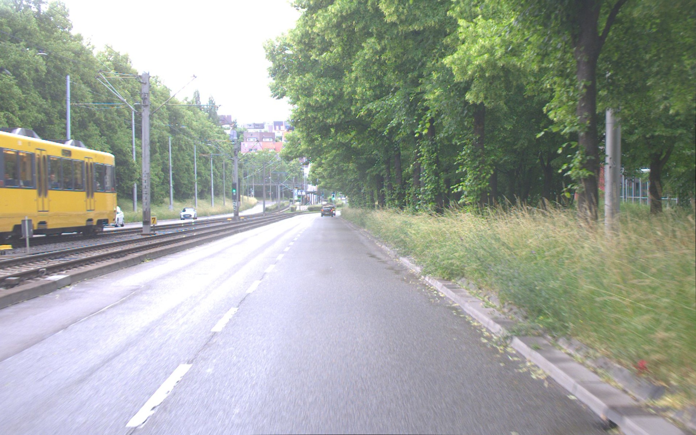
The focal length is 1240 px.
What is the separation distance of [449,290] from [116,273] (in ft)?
23.7

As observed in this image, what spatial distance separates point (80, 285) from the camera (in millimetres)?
20816

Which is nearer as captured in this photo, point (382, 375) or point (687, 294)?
point (687, 294)

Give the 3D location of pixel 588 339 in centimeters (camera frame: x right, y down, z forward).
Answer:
(220, 114, 1124)

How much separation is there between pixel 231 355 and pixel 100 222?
129 ft

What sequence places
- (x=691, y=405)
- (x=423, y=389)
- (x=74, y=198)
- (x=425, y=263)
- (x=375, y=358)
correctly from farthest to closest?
(x=74, y=198), (x=425, y=263), (x=375, y=358), (x=423, y=389), (x=691, y=405)

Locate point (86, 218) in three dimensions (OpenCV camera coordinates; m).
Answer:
(-9.56, 0.18, 45.90)

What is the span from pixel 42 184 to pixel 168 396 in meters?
32.4

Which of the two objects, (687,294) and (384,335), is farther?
(384,335)

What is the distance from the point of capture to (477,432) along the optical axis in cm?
819

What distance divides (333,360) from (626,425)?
4040 mm

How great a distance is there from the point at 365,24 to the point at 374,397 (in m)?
18.4

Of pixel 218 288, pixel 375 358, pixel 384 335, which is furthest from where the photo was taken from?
pixel 218 288

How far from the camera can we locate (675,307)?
8820 mm

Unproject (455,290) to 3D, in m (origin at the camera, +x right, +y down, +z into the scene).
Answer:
(1.74, 1.22, 19.59)

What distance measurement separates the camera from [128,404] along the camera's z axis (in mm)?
8966

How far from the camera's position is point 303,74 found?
48.4 metres

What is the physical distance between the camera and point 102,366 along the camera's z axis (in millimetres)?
10991

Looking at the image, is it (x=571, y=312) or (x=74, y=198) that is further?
(x=74, y=198)

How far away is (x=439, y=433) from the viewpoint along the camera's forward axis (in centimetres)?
807

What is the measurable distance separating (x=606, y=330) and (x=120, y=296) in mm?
9717

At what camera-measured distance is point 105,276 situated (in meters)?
23.3

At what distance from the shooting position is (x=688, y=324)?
362 inches
